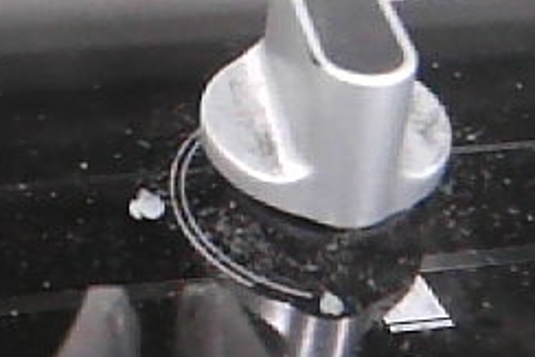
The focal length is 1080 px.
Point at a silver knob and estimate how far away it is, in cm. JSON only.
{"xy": [319, 123], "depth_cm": 16.3}
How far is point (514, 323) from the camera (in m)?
0.171
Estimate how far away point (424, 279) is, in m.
0.177
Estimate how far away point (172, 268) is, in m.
0.177
